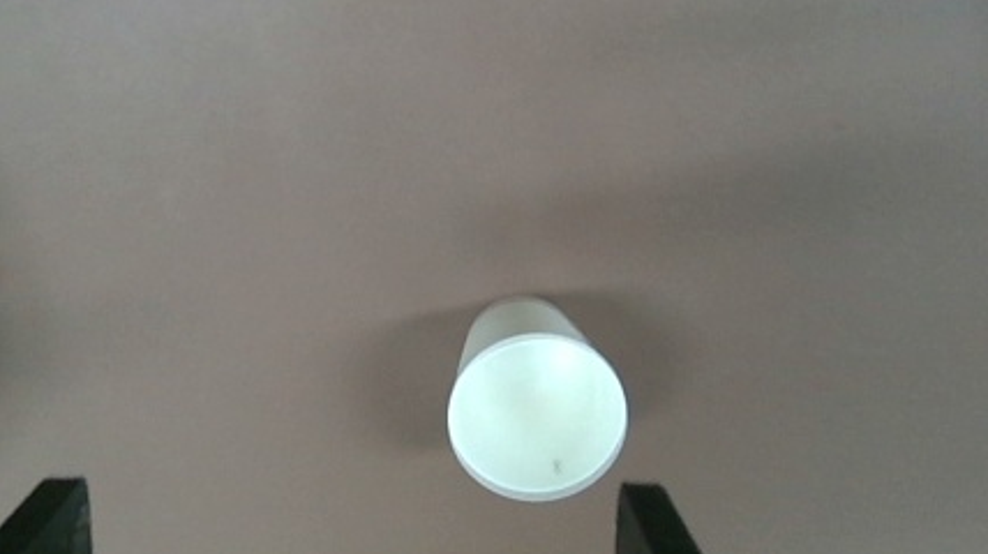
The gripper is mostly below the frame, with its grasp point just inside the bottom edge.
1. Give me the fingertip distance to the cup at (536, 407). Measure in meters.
approximately 0.250 m
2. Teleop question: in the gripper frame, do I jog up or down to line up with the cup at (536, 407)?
down
